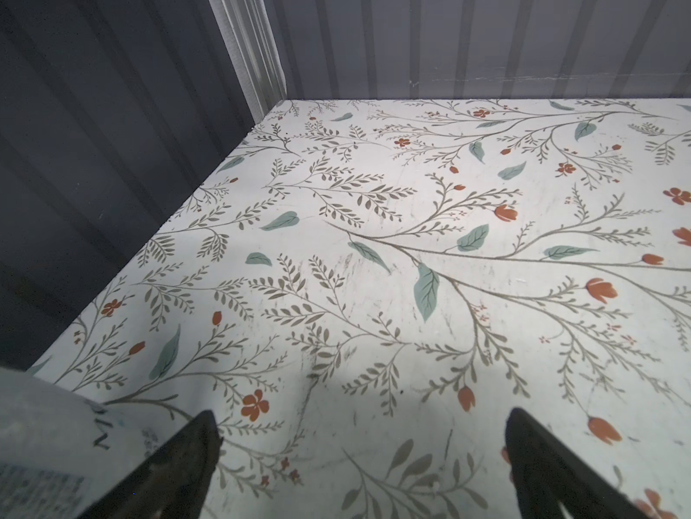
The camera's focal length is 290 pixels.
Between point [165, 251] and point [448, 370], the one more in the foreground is point [448, 370].
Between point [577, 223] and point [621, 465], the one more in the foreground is point [621, 465].
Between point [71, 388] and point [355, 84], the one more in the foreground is point [71, 388].
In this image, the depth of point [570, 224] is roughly 19.2 cm.
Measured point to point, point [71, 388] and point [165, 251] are 10.1 cm apart.
